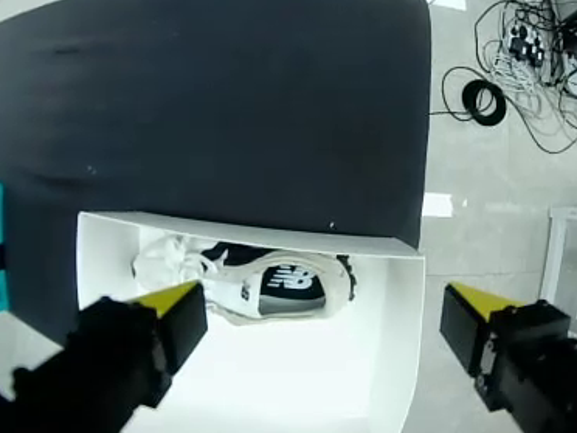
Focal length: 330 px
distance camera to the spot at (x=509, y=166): 1.11 metres
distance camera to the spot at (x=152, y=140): 0.45 metres
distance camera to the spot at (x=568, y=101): 1.03 metres
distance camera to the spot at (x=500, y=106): 1.09 metres
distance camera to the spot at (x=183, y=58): 0.44 metres
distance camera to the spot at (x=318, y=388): 0.45 metres
